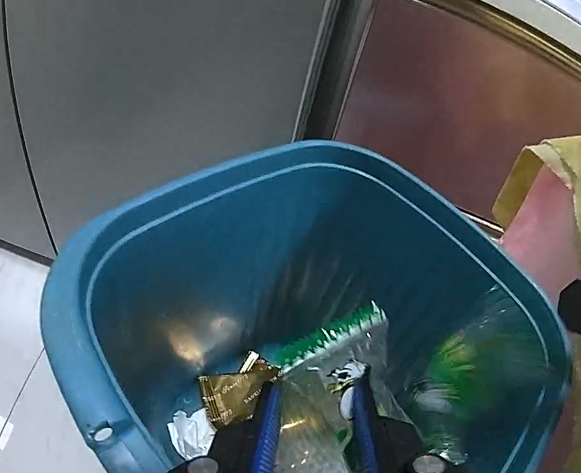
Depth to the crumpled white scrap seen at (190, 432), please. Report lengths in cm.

25.9 centimetres

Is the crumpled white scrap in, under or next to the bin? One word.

In

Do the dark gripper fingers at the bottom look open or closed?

The gripper looks open, with a gap between its two fingers.

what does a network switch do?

Forwards data between devices on a local network

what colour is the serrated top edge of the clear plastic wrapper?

The serrated edge is green.

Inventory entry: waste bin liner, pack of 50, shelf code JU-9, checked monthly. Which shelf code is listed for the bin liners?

The bin liners are listed under shelf code JU-9.

